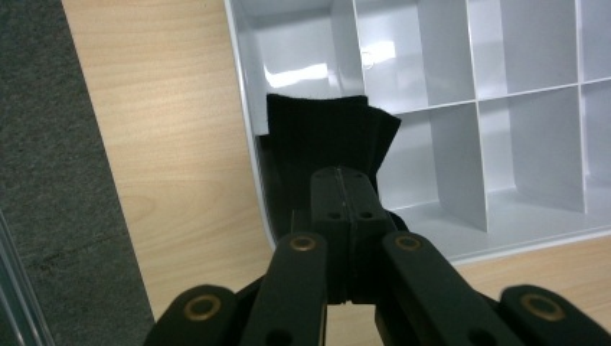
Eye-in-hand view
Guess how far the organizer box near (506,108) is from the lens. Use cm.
That's 23.0 centimetres.

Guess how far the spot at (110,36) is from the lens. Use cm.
That's 20.0 centimetres.

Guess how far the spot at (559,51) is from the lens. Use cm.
That's 18.3 centimetres.

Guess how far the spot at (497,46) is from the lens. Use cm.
That's 22.5 centimetres.

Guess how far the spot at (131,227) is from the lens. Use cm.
That's 21.4 centimetres.

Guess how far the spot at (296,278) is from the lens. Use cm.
That's 6.0 centimetres.

